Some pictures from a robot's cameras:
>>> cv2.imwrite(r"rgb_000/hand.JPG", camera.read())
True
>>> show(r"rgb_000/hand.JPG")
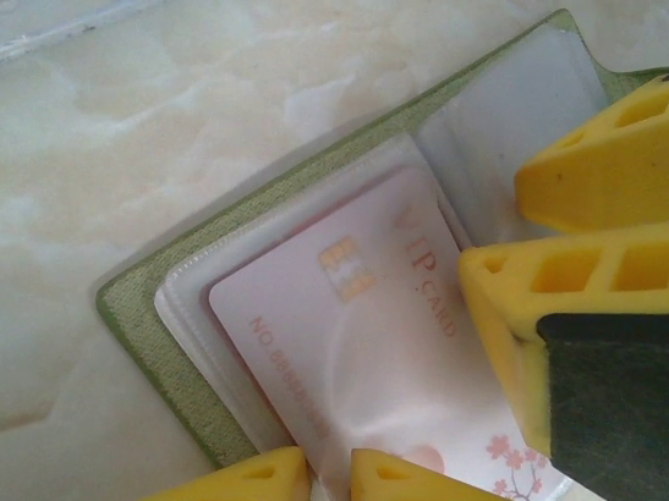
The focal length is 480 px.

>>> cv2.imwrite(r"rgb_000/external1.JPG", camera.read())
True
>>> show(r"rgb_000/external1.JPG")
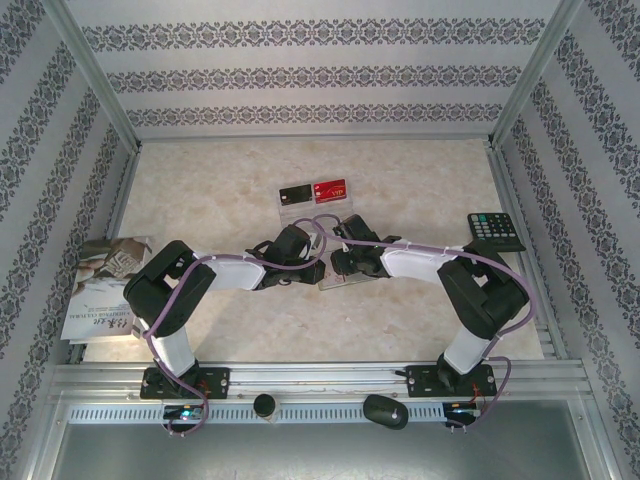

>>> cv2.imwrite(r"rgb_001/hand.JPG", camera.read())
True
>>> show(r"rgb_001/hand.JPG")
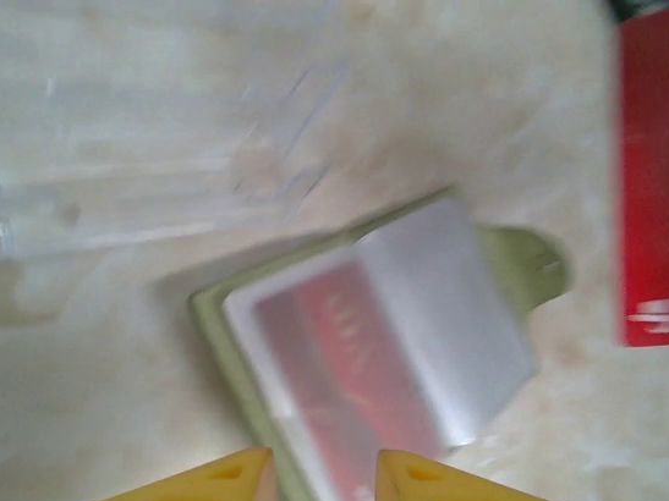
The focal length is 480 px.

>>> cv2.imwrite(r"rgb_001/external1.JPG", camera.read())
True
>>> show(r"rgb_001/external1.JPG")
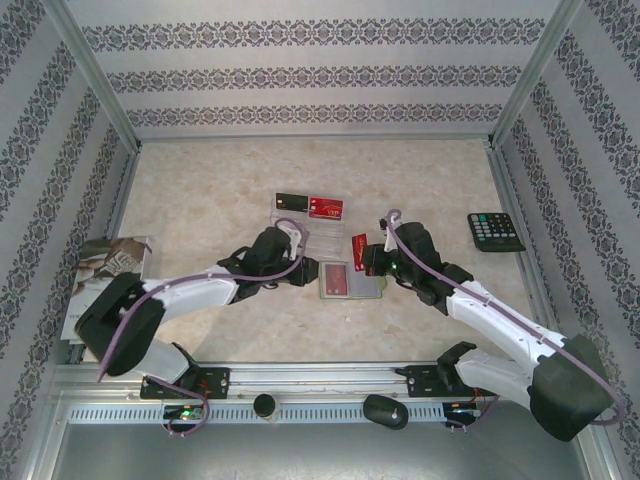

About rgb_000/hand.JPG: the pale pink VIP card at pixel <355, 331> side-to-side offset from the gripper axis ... right by 0.6 cm
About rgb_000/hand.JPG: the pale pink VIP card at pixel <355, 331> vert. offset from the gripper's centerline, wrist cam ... up by 2.3 cm
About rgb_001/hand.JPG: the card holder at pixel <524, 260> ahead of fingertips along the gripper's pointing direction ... 16.0 cm
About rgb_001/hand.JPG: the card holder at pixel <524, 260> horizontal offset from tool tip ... right by 10.1 cm
